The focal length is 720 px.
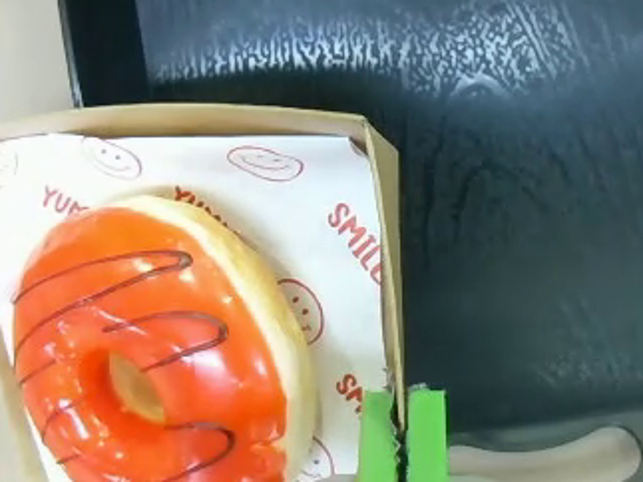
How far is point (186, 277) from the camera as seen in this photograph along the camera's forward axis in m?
0.154

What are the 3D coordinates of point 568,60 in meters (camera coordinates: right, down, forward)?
(0.083, -0.062, 0.231)

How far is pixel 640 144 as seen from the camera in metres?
0.236

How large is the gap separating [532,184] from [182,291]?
141mm

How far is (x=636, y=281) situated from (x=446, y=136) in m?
0.090

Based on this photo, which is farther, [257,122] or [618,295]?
[618,295]

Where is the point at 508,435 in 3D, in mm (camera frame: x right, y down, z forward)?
(73, 77, 273)

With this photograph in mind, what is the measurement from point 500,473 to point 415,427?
16.3cm

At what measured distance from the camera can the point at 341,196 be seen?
0.494 ft

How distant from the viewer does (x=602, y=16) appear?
0.226 meters

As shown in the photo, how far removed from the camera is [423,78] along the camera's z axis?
0.239 m

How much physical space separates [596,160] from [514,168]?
0.030 metres

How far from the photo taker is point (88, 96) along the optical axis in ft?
0.767

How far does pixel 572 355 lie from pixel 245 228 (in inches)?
6.24

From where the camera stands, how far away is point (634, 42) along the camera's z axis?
0.743 ft

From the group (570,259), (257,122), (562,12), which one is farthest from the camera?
(570,259)

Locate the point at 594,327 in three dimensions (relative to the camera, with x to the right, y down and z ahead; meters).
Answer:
(0.102, 0.033, 0.257)

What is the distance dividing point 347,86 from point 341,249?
104 millimetres

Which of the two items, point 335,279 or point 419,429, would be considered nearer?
point 419,429

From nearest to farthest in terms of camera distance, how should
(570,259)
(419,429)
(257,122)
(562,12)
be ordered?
(419,429)
(257,122)
(562,12)
(570,259)

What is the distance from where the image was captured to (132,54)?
9.70 inches

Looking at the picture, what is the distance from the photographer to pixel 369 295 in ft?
0.513

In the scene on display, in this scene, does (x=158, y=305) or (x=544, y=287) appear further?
(x=544, y=287)
